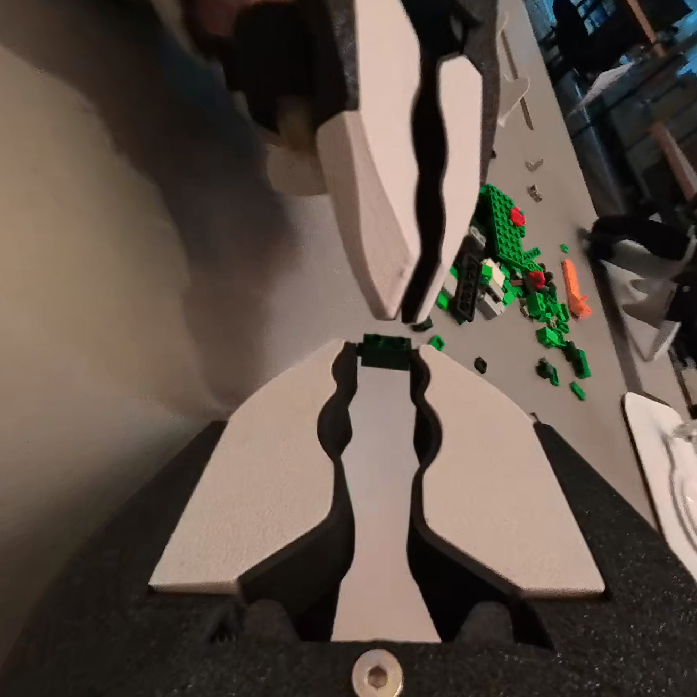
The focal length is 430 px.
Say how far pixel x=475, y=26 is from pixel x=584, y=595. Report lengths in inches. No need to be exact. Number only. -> 7
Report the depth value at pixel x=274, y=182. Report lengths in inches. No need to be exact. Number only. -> 6
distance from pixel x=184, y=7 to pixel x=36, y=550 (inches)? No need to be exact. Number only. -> 8
